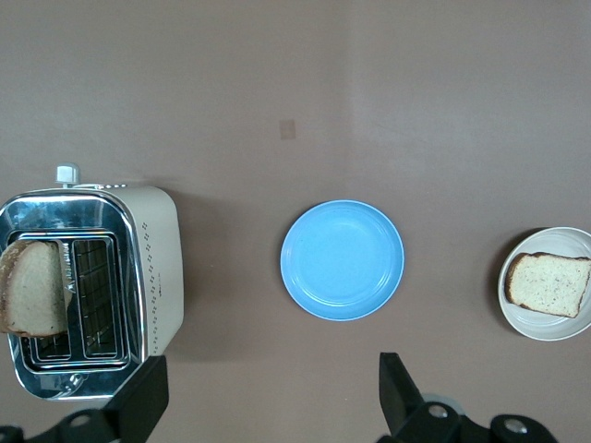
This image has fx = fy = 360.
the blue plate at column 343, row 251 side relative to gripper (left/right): right
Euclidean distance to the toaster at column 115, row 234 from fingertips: 30.2 cm
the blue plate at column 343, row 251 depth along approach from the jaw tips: 42.1 cm
